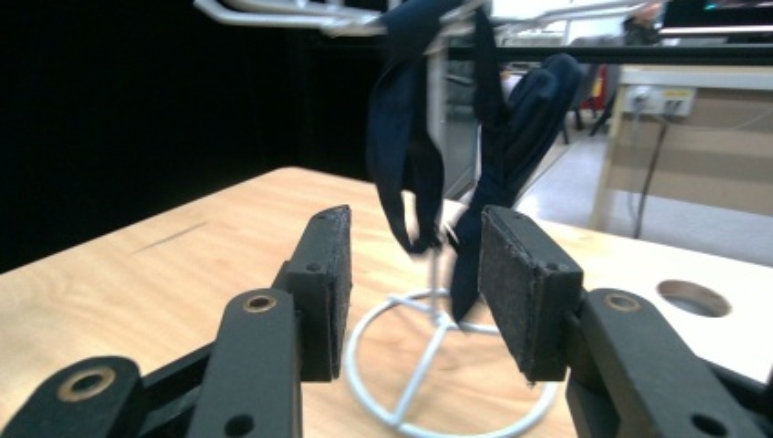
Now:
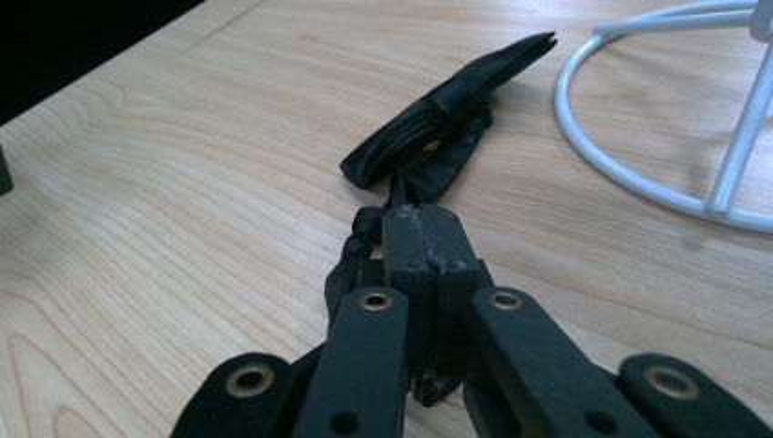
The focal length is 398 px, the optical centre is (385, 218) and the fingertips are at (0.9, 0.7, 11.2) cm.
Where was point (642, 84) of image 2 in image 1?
[402, 336]
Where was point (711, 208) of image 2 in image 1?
[390, 422]
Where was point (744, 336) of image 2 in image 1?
out of view
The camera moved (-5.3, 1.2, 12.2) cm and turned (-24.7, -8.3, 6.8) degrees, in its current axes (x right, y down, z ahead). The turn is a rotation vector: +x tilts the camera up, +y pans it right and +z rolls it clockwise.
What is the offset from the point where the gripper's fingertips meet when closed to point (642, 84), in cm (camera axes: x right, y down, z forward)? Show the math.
Match in image 1: (402, 336)
Lens distortion: small
Without the rotation = (402, 336) rotated by (24.7, 8.3, -6.8) degrees = (463, 155)
Shift in x = 463 - 642 = -179 px
Pixels from centre = 463 - 385 = 78 px
Depth = (focal length × move right - pixels from centre × move ahead) / shift = (398 × (-5.3) - 78 × 12.2) / (-179) = (-2109.4 - 951.6) / (-179) = -3061 / (-179) = 17.1 cm
Right of the camera ≈ 11.2 cm
Down from the camera ≈ -5.8 cm
From the fingertips = (right, down, depth) - fingertips = (11.2, -5.8, 17.1) - (0.9, 0.7, 11.2) = (10.3, -6.5, 5.9) cm
Between the fingers? no
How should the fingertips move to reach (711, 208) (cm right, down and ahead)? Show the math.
Match in image 1: (390, 422)
Lens distortion: small
Without the rotation = (390, 422) rotated by (24.7, 8.3, -6.8) degrees = (457, 231)
Shift in x = 457 - 711 = -254 px
Pixels from centre = 457 - 385 = 72 px
Depth = (focal length × move right - pixels from centre × move ahead) / shift = (398 × (-5.3) - 72 × 12.2) / (-254) = (-2109.4 - 878.4) / (-254) = -2987.8 / (-254) = 11.8 cm
Right of the camera = (x - centre x) × depth / focal length = (711 - 385) × 11.8 / 398 = 9.7 cm
Down from the camera = (y - centre y) × depth / focal length = (208 - 218) × 11.8 / 398 = -0.3 cm
From the fingertips = (right, down, depth) - fingertips = (9.7, -0.3, 11.8) - (0.9, 0.7, 11.2) = (8.8, -1.0, 0.6) cm
Between the fingers? no
